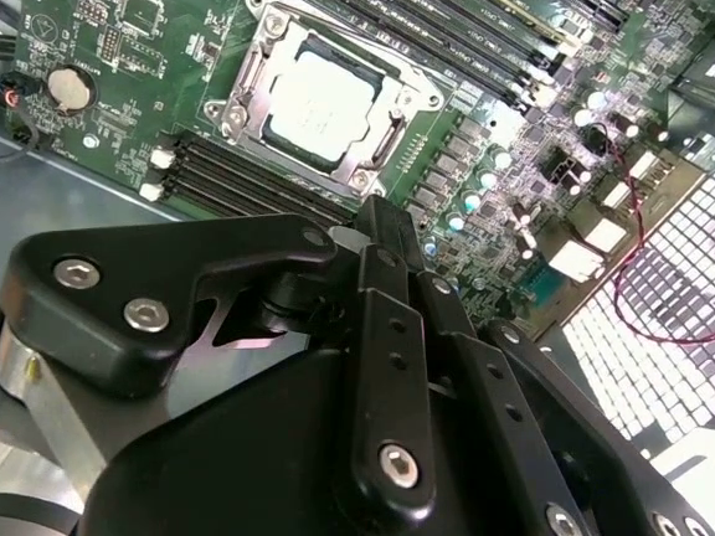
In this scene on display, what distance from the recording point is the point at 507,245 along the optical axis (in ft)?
0.921

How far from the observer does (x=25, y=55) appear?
0.231 m

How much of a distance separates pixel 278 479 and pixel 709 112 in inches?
9.90

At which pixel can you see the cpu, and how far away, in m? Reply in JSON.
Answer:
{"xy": [320, 98], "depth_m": 0.231}

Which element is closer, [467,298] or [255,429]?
[255,429]

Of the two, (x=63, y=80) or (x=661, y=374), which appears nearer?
(x=661, y=374)

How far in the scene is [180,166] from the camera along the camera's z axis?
254 millimetres

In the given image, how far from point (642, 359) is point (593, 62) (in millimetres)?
136

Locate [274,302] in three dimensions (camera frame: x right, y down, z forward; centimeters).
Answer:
(-1.8, 0.7, 10.7)

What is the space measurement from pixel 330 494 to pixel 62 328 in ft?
0.140

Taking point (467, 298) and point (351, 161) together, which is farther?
point (467, 298)

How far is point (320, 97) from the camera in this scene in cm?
23.1

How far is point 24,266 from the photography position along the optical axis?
68 mm

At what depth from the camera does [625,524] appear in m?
0.080

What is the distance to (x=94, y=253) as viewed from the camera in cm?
7.6

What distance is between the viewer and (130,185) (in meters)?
0.266

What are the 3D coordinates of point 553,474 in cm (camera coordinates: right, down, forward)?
(2.9, 3.1, 7.4)

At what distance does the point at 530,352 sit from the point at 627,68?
182 mm
